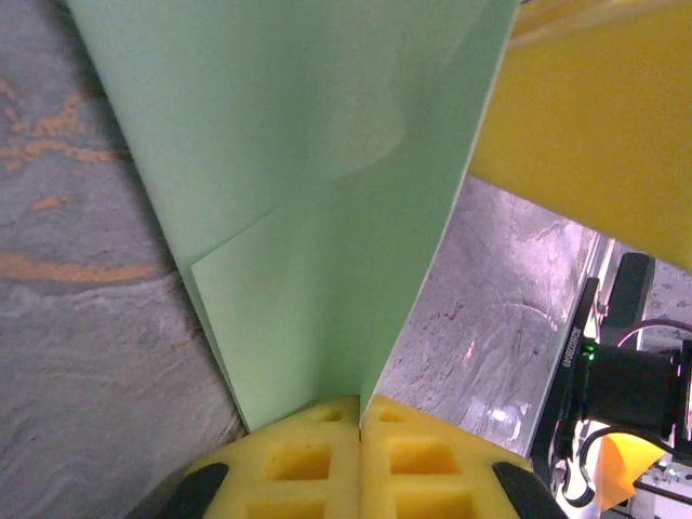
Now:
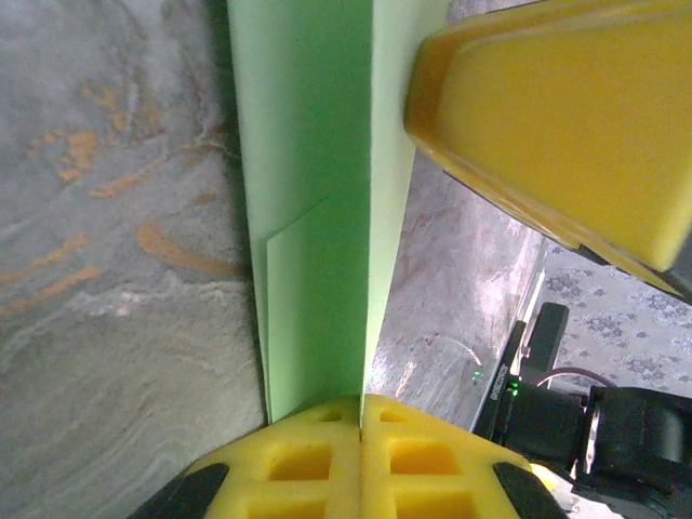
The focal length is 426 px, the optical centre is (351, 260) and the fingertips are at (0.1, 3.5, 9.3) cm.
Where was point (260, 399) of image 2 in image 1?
[198, 405]
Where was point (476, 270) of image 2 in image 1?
[508, 230]
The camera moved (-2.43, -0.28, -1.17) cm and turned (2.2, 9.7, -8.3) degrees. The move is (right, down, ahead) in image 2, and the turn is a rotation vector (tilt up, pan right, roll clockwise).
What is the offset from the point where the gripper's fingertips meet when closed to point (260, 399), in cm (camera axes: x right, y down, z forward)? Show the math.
Same point in image 1: (198, 405)
Lens distortion: small
Without the rotation = (198, 405) rotated by (-2.2, -9.7, 8.3) degrees = (84, 405)
Disparity in x = 84 - 260 = -176 px
Pixels from centre = 84 - 351 = -267 px
Depth = (focal length * move right - pixels from centre * move ahead) / disparity = (426 * (-2.43) - (-267) * (-1.17)) / (-176) = (-1035.18 - 312.39) / (-176) = -1347.57 / (-176) = 7.7 cm
Right of the camera = (x - centre x) * depth / focal length = (260 - 351) * 7.7 / 426 = -1.6 cm
Down from the camera = (y - centre y) * depth / focal length = (399 - 260) * 7.7 / 426 = 2.5 cm
From the fingertips = (right, down, depth) - fingertips = (-1.6, 2.5, 7.7) - (0.1, 3.5, 9.3) = (-1.7, -1.0, -1.6) cm
If I closed now, would that point be between the fingertips? maybe
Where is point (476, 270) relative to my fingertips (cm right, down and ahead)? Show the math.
Same point in image 1: (508, 230)
Lens distortion: small
Without the rotation = (508, 230) rotated by (-2.2, -9.7, 8.3) degrees = (432, 264)
Disparity in x = 432 - 476 = -44 px
Pixels from centre = 432 - 351 = 81 px
Depth = (focal length * move right - pixels from centre * move ahead) / disparity = (426 * (-2.43) - 81 * (-1.17)) / (-44) = (-1035.18 - (-94.77)) / (-44) = -940.41 / (-44) = 21.4 cm
Right of the camera = (x - centre x) * depth / focal length = (476 - 351) * 21.4 / 426 = 6.3 cm
Down from the camera = (y - centre y) * depth / focal length = (270 - 260) * 21.4 / 426 = 0.5 cm
From the fingertips = (right, down, depth) - fingertips = (6.3, 0.5, 21.4) - (0.1, 3.5, 9.3) = (6.2, -3.0, 12.1) cm
If I closed now, would that point be between the fingertips? no
